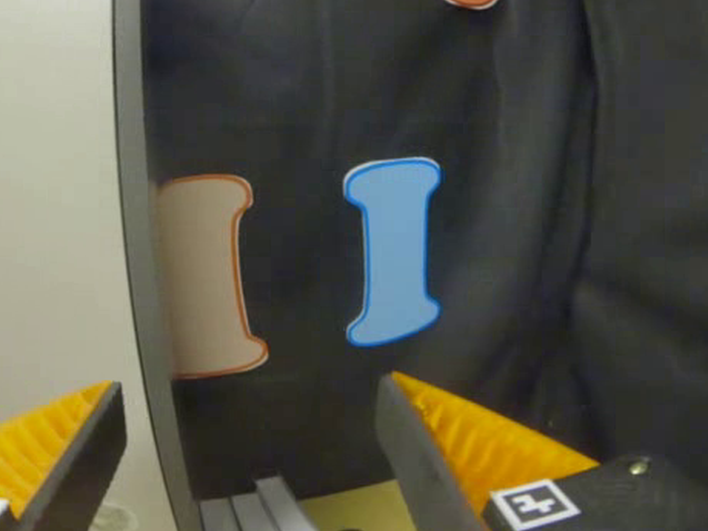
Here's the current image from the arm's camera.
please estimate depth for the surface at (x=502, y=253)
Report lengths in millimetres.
825 millimetres
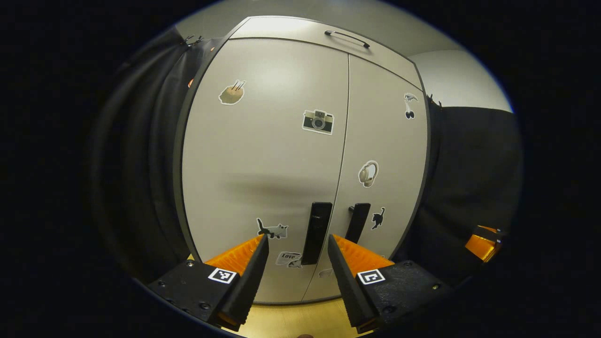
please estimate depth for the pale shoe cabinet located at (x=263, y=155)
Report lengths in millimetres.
209 millimetres
